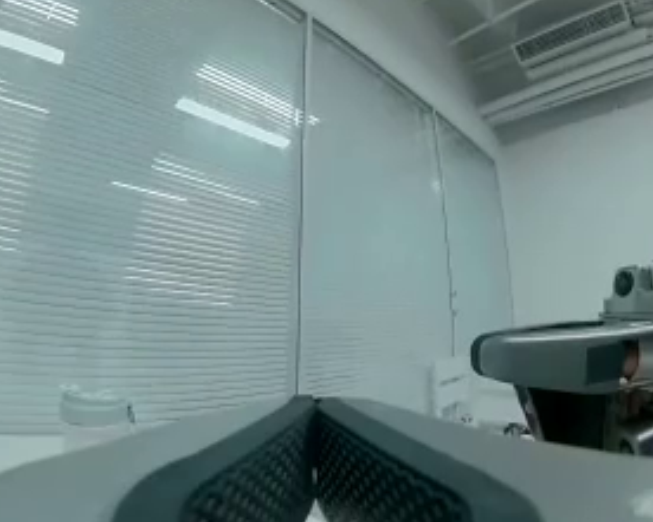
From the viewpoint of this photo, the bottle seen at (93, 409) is 1.2 ft away.
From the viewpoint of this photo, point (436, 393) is 5.5 ft away.
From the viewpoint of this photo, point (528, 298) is 8.7 ft away.
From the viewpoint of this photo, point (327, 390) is 4.0 ft away.
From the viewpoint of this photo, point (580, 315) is 7.8 ft away.
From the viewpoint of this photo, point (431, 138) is 6.8 ft away.
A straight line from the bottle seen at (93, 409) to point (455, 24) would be 11.0 ft long.
